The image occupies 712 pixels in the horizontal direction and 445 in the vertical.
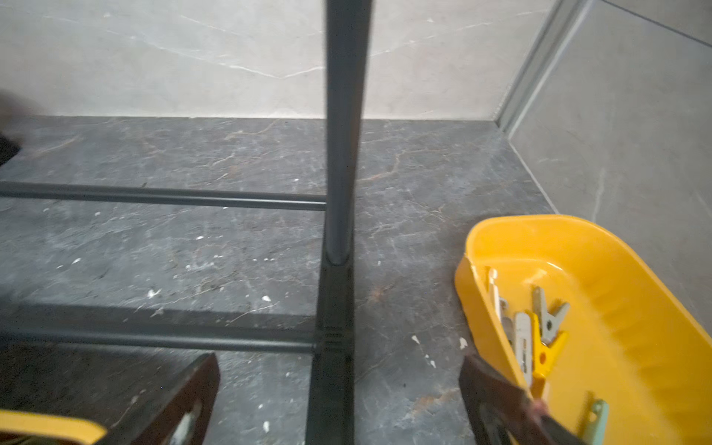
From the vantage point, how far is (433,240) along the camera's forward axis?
1.058ft

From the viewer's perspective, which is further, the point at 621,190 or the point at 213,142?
the point at 213,142

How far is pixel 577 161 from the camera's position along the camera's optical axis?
1.273ft

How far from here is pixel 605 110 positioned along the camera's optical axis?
34.9 cm

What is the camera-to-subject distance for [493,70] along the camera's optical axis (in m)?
0.442

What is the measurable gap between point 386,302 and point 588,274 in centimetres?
22.4

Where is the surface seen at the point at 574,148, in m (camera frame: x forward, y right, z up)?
(0.392, 0.365, 0.110)

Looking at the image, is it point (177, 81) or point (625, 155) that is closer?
point (625, 155)

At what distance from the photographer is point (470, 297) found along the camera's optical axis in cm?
24.0

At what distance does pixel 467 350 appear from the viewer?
0.247 m

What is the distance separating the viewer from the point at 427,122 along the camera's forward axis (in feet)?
1.594

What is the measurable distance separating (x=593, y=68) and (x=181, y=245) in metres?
0.613

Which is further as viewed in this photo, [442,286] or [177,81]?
[177,81]

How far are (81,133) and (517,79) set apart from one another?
785mm

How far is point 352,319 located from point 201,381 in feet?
0.541

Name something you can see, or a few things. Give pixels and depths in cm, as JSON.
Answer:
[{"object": "clothespins", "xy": [539, 335], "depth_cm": 24.0}]

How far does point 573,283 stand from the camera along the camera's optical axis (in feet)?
0.932

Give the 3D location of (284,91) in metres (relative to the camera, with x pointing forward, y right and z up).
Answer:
(0.460, -0.108, 0.227)
